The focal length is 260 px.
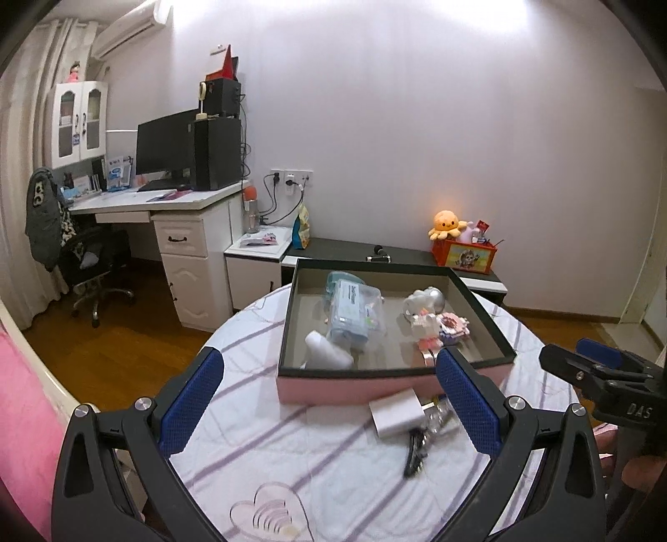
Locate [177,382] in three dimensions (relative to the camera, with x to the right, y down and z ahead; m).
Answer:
(-0.054, 0.039, 0.075)

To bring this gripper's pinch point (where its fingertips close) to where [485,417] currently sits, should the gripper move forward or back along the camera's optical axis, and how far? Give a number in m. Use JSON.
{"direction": "back", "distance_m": 0.070}

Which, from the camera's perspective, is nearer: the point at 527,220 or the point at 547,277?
the point at 527,220

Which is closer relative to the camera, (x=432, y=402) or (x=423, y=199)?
(x=432, y=402)

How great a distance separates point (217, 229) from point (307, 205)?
0.539 m

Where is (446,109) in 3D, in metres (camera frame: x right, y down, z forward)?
(0.636, -0.880, 1.058)

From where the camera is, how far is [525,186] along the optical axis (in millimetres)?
1151

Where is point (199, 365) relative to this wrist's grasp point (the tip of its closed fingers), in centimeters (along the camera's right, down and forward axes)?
(-4.9, 0.1, -4.4)

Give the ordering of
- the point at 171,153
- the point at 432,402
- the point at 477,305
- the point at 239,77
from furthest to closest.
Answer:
the point at 171,153, the point at 239,77, the point at 477,305, the point at 432,402

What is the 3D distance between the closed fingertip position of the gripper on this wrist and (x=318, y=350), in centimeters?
13.1

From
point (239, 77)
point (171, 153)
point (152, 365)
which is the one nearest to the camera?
point (152, 365)

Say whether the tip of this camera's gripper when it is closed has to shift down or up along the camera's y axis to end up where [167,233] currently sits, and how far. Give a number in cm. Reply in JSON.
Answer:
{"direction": "up", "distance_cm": 22.2}

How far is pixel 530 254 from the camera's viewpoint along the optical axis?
1336 millimetres

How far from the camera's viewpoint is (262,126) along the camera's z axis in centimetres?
123.6

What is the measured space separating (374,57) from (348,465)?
5.104 ft

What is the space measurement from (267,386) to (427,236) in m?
1.364

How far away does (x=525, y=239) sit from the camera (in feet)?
4.269

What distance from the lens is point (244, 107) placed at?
1.187 meters

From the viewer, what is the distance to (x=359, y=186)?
1.337 m

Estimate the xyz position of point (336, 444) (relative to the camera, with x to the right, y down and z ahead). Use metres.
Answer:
(0.009, 0.163, 0.206)

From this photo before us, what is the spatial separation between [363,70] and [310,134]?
1.558ft

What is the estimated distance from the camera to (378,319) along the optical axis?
300 mm

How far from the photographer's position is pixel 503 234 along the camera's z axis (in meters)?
1.320

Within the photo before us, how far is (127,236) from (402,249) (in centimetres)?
184.9

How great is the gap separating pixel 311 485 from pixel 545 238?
1.906m

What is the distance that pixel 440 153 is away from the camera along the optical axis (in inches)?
46.56

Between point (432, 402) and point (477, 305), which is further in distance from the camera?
point (477, 305)
